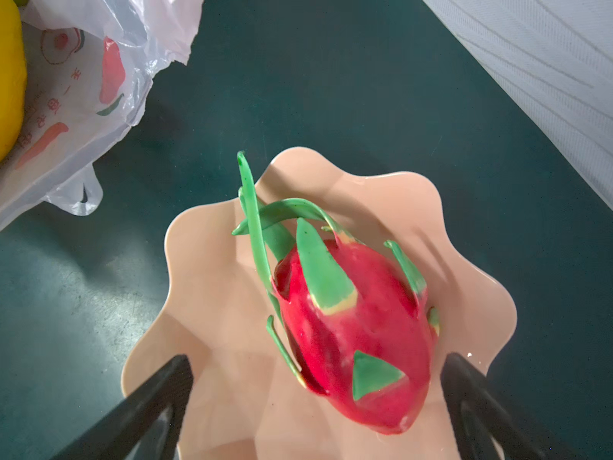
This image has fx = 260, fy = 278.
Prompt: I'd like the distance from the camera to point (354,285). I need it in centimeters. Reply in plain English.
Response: The picture puts point (354,285) at a depth of 14.8 cm.

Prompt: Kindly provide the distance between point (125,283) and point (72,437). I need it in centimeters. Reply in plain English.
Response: A straight line from point (125,283) to point (72,437) would be 12.3 cm long.

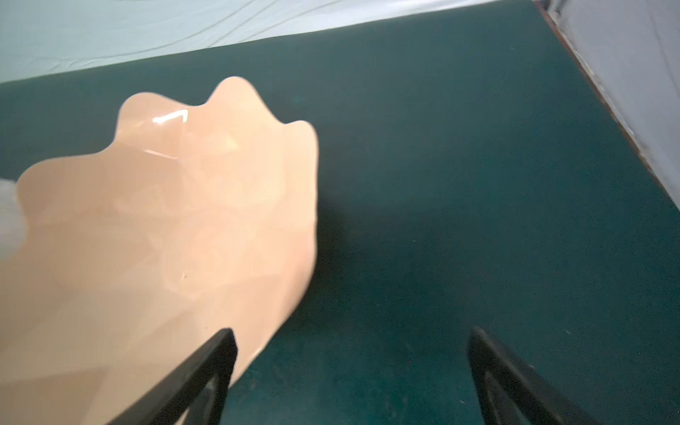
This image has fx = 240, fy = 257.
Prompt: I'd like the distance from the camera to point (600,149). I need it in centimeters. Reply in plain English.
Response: The picture puts point (600,149) at a depth of 21.6 cm.

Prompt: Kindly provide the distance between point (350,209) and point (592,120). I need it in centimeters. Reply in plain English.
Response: A straight line from point (350,209) to point (592,120) would be 25.0 cm long.

